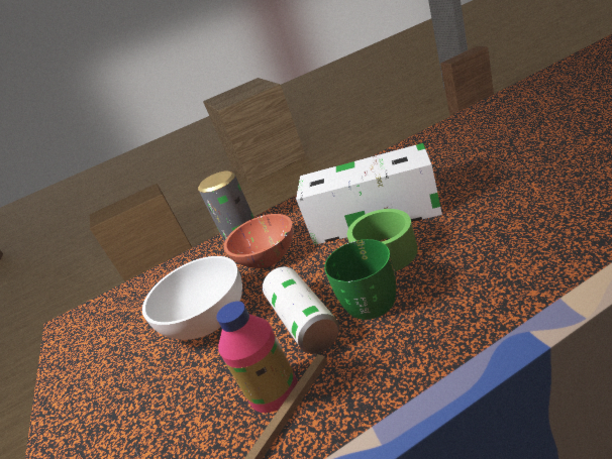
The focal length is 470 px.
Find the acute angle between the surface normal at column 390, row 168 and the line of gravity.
1 degree
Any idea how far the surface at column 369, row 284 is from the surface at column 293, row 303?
10cm
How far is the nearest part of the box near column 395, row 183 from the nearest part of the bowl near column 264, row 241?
2cm
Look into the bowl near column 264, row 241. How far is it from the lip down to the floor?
4cm
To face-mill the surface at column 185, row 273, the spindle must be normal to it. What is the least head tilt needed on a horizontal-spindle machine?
6 degrees
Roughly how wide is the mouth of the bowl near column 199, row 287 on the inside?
13cm
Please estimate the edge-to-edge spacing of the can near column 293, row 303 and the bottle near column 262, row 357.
2cm
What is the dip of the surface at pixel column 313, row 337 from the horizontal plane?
90 degrees
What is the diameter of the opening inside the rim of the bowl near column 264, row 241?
10cm
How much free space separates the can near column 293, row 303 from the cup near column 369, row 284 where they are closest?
2cm
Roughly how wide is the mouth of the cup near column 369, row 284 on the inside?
8cm
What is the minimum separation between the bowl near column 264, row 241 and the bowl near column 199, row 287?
2cm
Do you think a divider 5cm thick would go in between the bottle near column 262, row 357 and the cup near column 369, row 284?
yes
